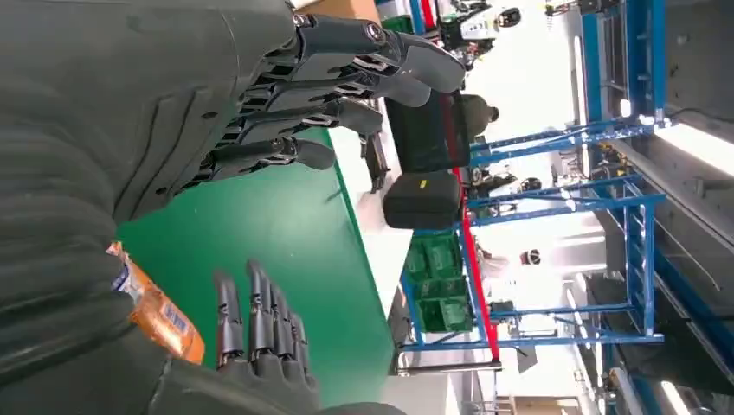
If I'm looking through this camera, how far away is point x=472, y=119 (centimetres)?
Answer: 374.0
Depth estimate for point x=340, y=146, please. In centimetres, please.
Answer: 81.1
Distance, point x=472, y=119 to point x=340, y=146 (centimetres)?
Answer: 321.4
